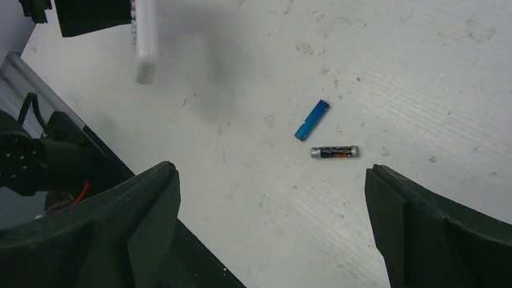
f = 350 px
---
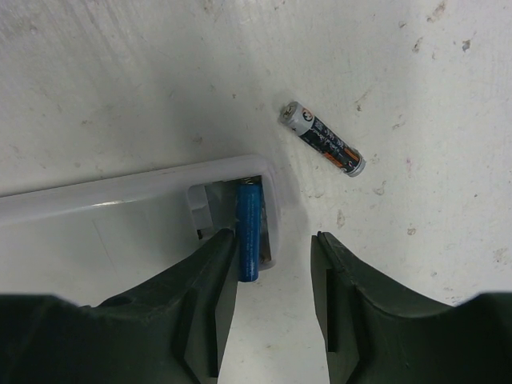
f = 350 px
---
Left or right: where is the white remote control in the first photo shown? left
